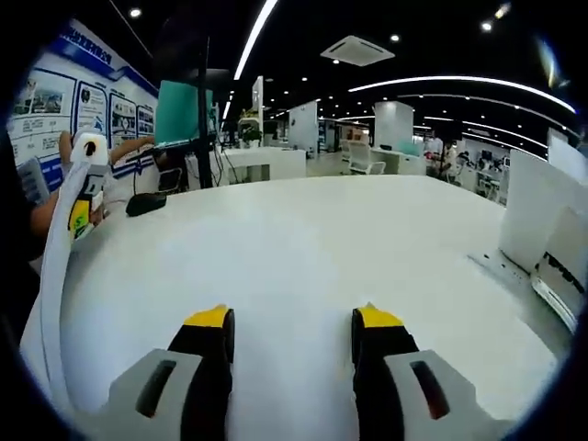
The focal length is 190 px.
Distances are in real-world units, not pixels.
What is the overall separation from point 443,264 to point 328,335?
15.4 cm

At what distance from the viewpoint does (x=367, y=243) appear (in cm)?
20.8

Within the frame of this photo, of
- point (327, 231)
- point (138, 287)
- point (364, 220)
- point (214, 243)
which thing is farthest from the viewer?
point (364, 220)

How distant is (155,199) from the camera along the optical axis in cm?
32.1

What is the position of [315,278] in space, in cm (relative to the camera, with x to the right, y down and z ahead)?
(1.9, 4.7, 15.8)

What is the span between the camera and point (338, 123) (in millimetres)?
4812

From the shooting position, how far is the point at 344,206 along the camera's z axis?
1.055 feet

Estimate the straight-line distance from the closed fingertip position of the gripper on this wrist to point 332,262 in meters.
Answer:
0.06

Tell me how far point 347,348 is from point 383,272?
8.7 cm

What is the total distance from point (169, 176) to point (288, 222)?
7.342ft

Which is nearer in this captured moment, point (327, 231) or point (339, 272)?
point (339, 272)

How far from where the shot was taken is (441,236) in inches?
8.46

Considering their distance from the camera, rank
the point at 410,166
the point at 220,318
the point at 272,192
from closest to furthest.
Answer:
the point at 220,318
the point at 272,192
the point at 410,166

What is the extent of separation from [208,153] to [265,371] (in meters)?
0.78

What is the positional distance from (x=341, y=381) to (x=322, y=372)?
0.039ft

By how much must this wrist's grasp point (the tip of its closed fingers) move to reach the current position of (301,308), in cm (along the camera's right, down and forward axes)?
(-0.5, 0.5, 0.1)

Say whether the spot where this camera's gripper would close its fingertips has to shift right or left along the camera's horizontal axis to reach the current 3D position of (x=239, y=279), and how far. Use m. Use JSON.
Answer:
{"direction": "left", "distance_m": 0.057}

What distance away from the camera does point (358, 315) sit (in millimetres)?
94

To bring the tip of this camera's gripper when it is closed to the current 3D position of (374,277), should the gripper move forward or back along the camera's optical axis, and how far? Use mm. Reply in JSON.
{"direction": "forward", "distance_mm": 27}

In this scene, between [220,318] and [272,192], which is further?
[272,192]

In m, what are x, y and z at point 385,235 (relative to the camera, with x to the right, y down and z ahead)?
(0.116, 0.015, 0.224)

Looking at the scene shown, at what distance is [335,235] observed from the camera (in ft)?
0.74

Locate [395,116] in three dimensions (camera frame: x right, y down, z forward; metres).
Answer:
(3.023, -3.172, 4.488)

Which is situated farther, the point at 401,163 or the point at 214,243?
the point at 401,163

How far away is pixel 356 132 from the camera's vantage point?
483.8cm

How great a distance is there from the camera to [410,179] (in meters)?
0.59

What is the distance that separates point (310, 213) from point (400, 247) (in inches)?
5.59
